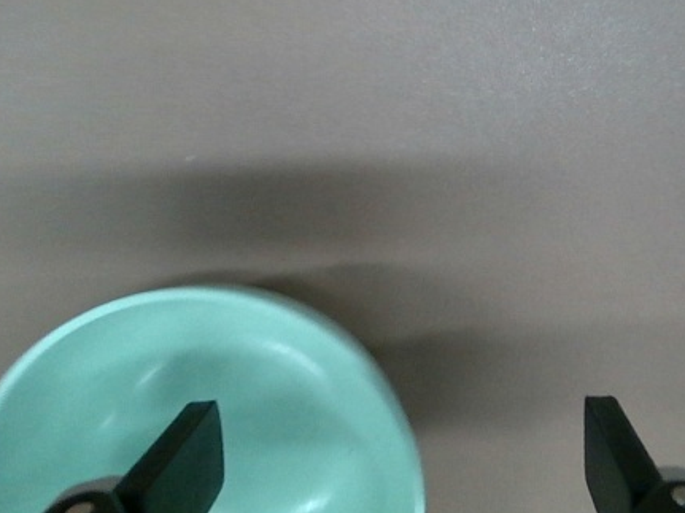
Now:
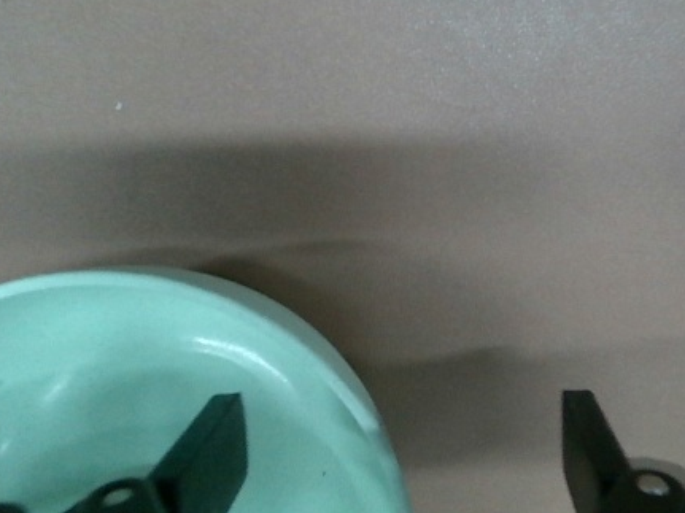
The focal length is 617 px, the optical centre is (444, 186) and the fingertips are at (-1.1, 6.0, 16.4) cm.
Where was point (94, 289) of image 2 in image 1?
[172, 303]
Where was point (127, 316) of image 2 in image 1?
[199, 322]
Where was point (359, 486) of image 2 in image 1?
[380, 460]
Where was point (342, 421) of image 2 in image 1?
[367, 408]
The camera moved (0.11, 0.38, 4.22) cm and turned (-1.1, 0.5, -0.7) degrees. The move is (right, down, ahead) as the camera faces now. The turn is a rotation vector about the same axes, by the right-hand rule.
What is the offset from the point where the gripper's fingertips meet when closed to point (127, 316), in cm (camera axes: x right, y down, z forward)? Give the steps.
Same point in image 1: (199, 322)
Lens distortion: small
With the camera's turn undone = (199, 322) rotated by (1.1, -0.5, 0.7) degrees = (192, 307)
Disparity in x = 192 - 127 = 65 px
Pixels from centre = 192 - 444 = -252 px
Depth = (focal length * move right - pixels from centre * move ahead) / disparity = (617 * 0.11 - (-252) * 4.22) / 65 = (67.87 - (-1063.44)) / 65 = 1131.31 / 65 = 17.4 cm
Right of the camera = (x - centre x) * depth / focal length = (127 - 444) * 17.4 / 617 = -8.9 cm
Down from the camera = (y - centre y) * depth / focal length = (316 - 186) * 17.4 / 617 = 3.7 cm
From the fingertips = (right, down, depth) - fingertips = (-8.9, 3.7, 17.4) - (-1.1, 6.0, 16.4) = (-7.8, -2.3, 1.0) cm
Would closing now pinch that exact spot? no
